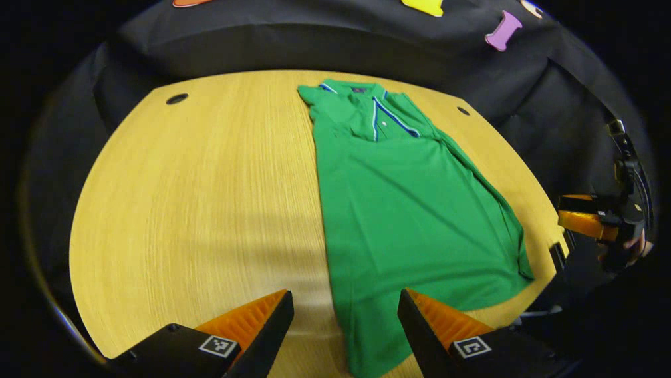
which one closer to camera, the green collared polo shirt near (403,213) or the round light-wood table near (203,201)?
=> The round light-wood table.
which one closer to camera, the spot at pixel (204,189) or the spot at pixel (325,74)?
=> The spot at pixel (204,189).
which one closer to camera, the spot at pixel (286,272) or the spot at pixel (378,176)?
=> The spot at pixel (286,272).
